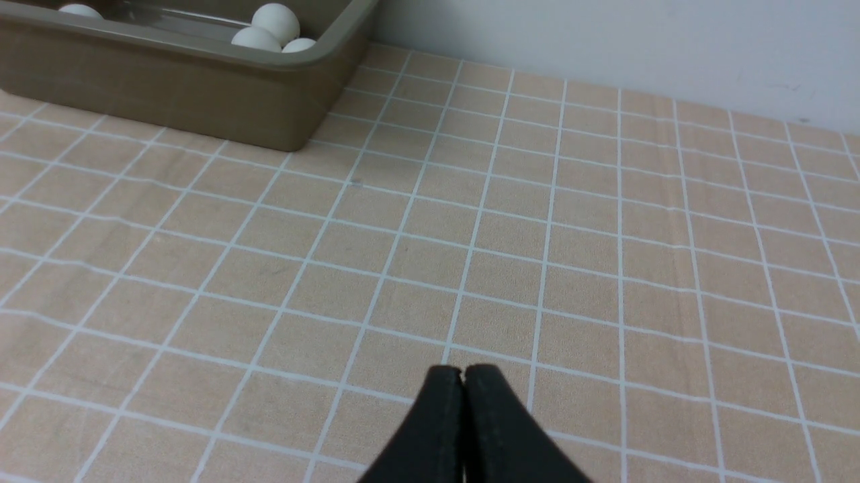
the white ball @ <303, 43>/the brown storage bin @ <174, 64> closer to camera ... brown storage bin
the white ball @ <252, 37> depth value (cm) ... 47.7
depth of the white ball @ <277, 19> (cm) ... 51.2
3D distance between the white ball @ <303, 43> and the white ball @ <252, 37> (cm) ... 4.1
